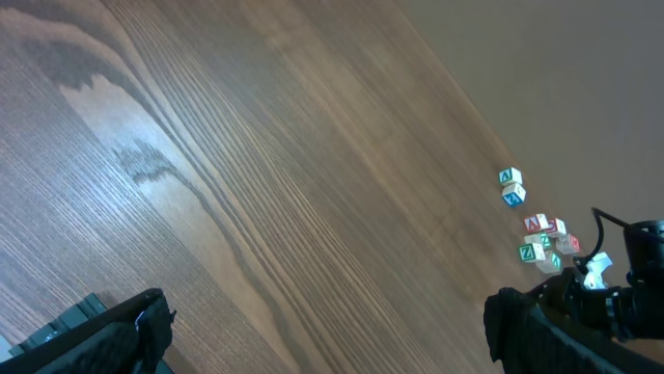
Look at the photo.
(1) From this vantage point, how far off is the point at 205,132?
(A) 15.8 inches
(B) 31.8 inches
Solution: (A)
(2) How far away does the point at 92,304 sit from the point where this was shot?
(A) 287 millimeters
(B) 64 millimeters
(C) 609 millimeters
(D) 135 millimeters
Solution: (A)
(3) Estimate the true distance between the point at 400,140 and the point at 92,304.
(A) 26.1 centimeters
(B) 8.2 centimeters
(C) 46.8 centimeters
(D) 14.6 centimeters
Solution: (C)
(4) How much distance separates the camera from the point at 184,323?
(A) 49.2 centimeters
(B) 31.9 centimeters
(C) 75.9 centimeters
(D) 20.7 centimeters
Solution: (B)
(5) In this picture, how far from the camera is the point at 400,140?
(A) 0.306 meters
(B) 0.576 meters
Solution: (B)
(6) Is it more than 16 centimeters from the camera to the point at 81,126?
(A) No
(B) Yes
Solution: (B)
